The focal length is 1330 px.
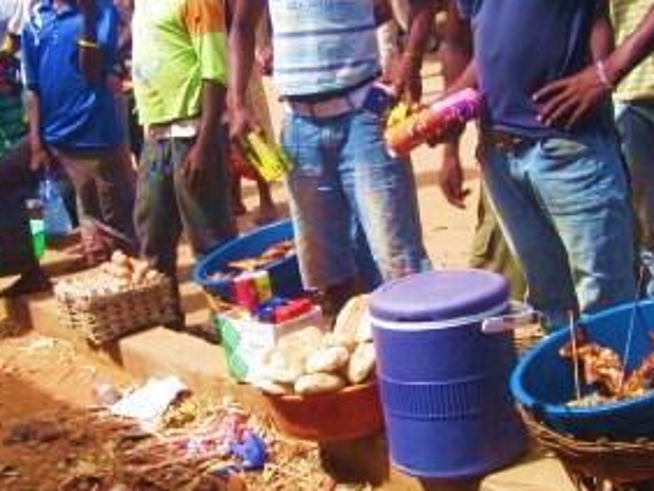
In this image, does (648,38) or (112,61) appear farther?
(112,61)

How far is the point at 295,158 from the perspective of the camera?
16.4 feet

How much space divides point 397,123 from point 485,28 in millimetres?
554

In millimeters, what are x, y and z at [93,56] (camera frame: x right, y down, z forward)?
(-1166, -947, 6672)

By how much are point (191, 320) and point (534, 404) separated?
12.1ft

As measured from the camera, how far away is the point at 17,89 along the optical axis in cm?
784

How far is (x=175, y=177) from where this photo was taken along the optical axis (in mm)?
6148

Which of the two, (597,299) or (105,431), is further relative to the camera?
(105,431)

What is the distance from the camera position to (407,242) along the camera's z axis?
4894 mm

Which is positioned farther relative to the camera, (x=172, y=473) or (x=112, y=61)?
(x=112, y=61)

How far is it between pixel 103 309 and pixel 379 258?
196cm

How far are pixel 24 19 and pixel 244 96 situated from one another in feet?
9.22

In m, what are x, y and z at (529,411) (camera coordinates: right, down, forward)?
(0.52, 0.43, 3.42)

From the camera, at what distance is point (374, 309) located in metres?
4.19

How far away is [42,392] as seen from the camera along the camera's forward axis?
6.54 meters

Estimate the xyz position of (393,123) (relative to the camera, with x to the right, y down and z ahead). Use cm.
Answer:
(22, -40, 440)

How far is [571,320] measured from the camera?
145 inches

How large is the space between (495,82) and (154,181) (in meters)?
2.70

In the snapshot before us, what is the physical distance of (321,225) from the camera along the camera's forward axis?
5122 millimetres

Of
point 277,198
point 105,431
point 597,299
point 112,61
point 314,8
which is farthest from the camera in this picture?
point 277,198

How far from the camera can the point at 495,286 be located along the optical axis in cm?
413

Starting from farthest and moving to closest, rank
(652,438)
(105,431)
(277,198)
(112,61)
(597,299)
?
(277,198) > (112,61) > (105,431) > (597,299) > (652,438)

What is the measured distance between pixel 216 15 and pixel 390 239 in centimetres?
158
